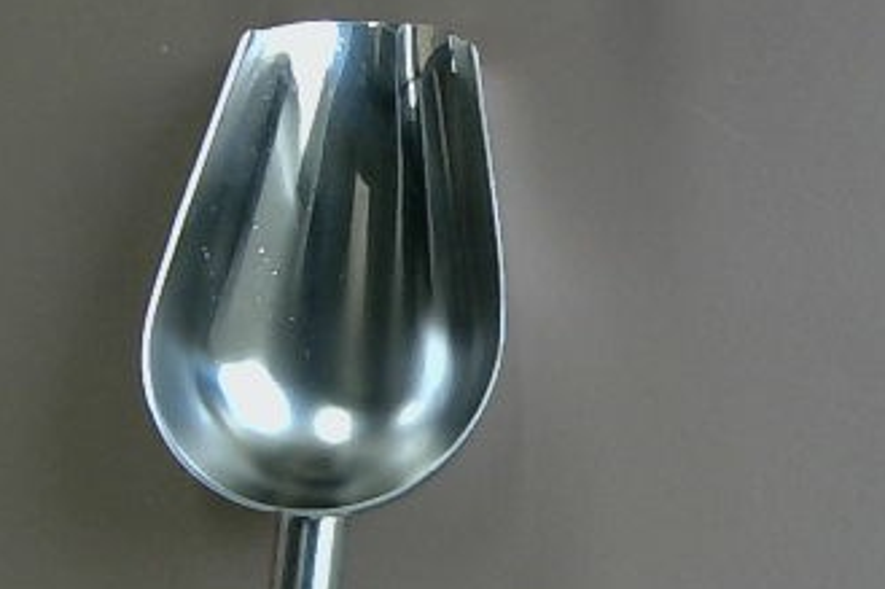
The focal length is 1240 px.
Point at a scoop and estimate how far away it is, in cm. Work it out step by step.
Pixel: (321, 340)
Edges: (145, 396), (413, 486)
Size in pixels = sqrt((413 - 145)^2 + (486 - 396)^2) = 283 px
Actual size ≈ 7.4 cm
Depth = focal length * actual size / size in pixels = 1240 * 7.4 / 283 = 32.4 cm
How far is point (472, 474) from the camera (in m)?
0.362
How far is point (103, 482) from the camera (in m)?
0.370
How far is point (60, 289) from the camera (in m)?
0.376
